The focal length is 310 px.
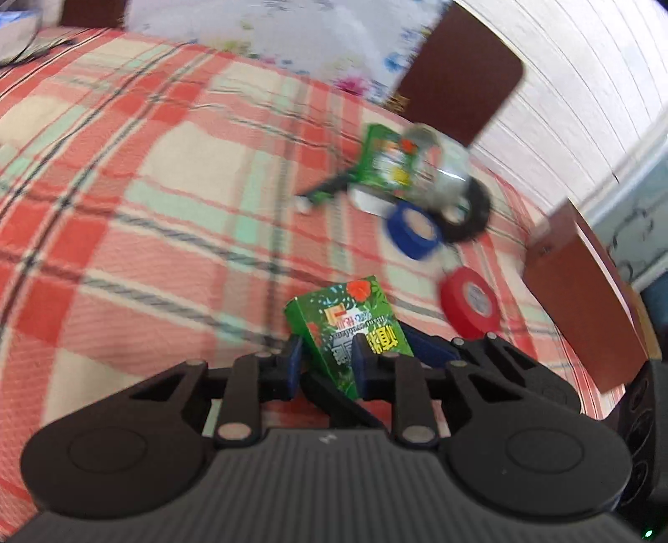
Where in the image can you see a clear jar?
(439, 170)

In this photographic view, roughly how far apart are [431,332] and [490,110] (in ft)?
1.584

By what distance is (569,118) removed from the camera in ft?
1.560

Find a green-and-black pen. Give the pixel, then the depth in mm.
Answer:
(323, 190), 243 mm

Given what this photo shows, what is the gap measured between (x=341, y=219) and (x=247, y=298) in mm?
113

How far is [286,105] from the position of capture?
32.4cm

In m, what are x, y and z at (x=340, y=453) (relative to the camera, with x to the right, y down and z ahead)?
(0.003, 0.036, 0.054)

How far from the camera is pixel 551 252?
1.069 ft

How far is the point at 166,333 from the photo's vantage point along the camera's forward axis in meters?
0.140

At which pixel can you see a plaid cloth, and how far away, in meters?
(145, 200), 0.177 meters

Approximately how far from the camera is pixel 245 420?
6.4 cm

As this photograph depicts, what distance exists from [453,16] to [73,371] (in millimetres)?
598

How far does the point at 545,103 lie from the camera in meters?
0.461

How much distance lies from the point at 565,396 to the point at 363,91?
503 mm

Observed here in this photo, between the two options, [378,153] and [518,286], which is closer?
[378,153]

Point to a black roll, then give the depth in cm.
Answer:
(476, 209), 27.7 cm

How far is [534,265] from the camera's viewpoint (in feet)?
1.143

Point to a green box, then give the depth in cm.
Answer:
[346,330], 13.9 cm

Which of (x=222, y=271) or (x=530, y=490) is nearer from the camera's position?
(x=530, y=490)

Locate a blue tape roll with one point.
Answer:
(413, 229)

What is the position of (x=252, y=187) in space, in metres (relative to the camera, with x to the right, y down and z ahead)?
(-0.056, -0.062, 0.227)

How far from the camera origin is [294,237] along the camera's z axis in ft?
0.715

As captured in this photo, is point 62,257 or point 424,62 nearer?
point 62,257
